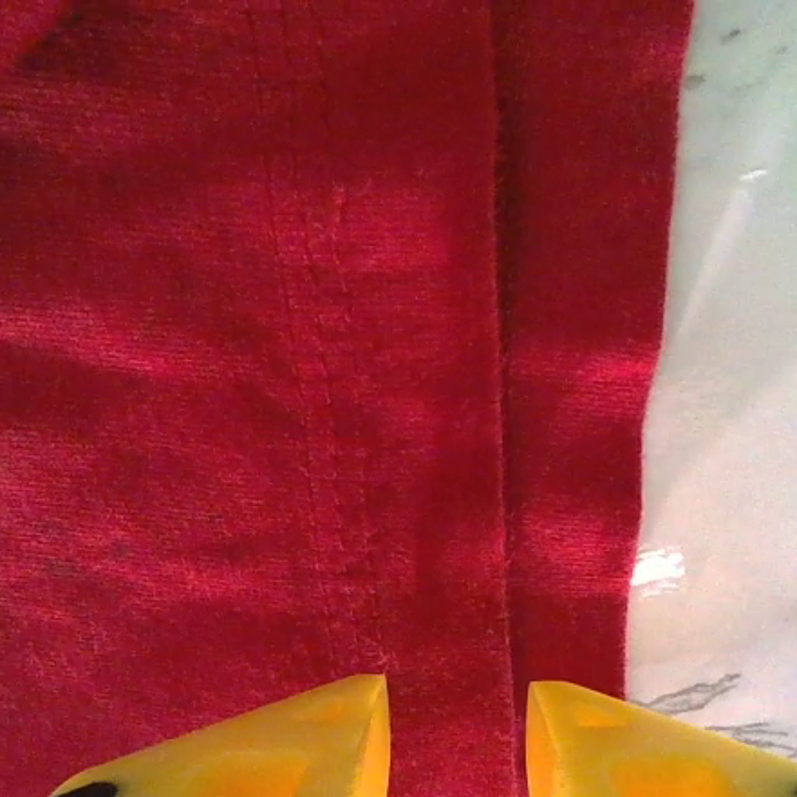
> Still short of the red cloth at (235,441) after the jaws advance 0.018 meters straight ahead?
no
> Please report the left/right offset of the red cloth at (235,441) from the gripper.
1.1 inches to the left
